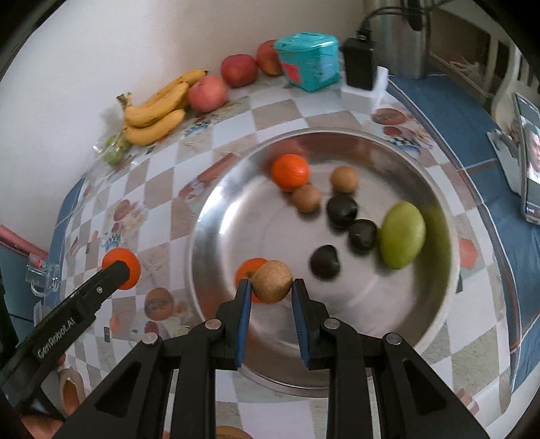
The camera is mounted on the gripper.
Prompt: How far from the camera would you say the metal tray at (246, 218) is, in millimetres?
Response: Approximately 212 millimetres

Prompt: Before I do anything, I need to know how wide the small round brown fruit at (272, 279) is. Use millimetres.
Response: Approximately 25 millimetres

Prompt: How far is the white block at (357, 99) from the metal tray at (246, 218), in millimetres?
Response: Approximately 211 millimetres

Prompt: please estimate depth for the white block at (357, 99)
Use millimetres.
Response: Approximately 212 millimetres

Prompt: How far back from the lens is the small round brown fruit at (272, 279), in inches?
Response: Approximately 4.6 inches

